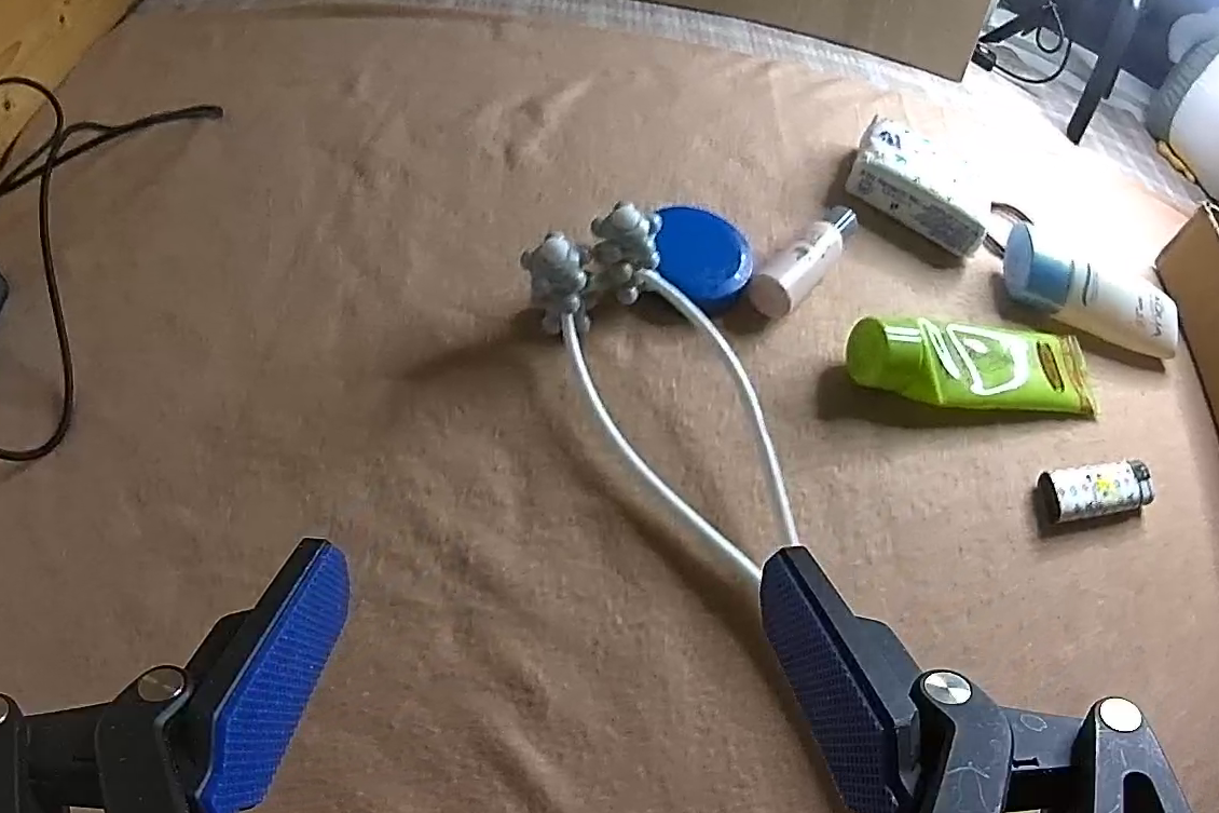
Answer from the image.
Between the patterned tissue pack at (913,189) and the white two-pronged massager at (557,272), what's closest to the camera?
white two-pronged massager
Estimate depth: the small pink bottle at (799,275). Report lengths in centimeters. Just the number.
26.0
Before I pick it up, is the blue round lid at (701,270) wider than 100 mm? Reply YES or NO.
NO
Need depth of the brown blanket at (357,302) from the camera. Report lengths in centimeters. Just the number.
25.8
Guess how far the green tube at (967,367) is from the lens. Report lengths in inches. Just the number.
9.7
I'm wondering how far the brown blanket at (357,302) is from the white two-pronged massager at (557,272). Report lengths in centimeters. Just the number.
8.7
